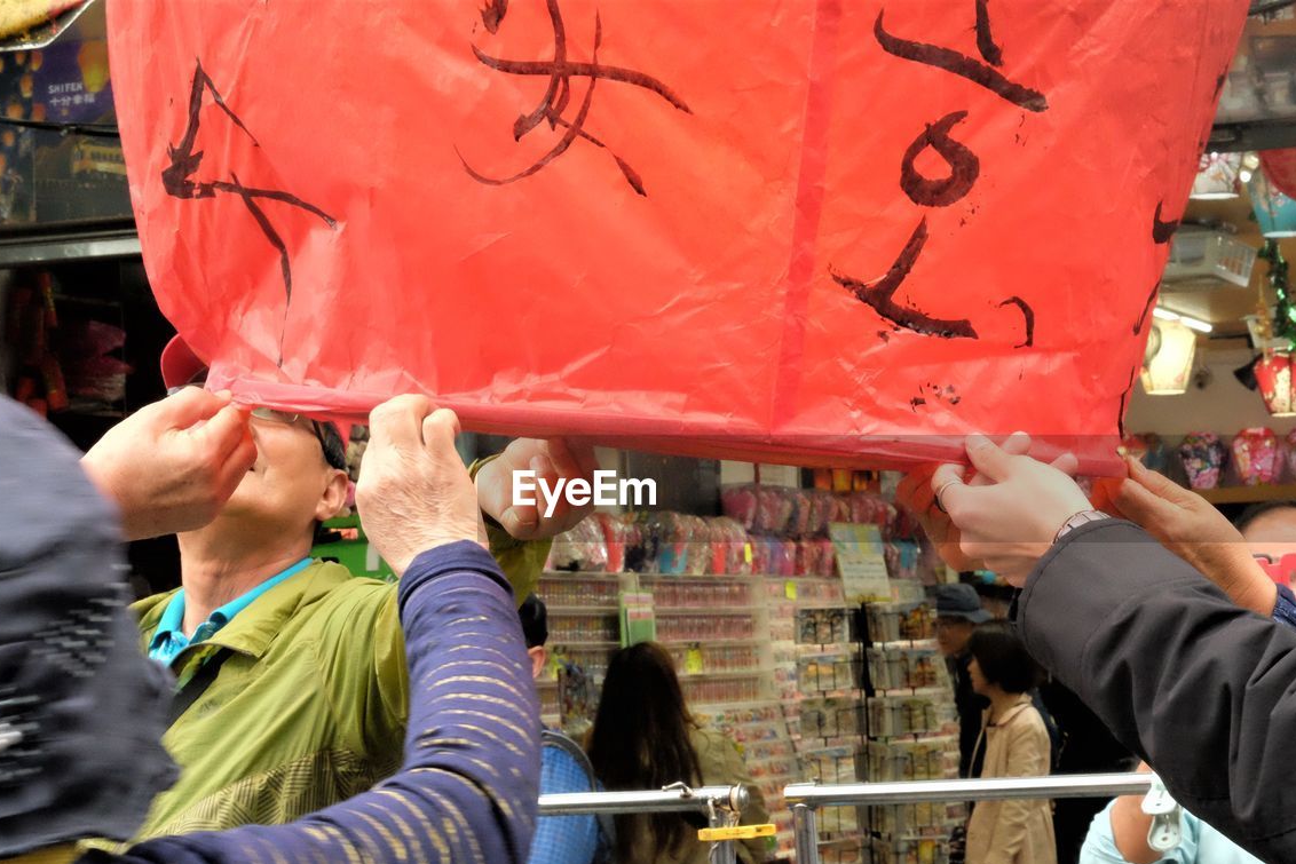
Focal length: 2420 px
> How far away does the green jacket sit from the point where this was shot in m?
Approximately 2.60m.
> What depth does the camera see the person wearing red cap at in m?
Close to 2.71m.
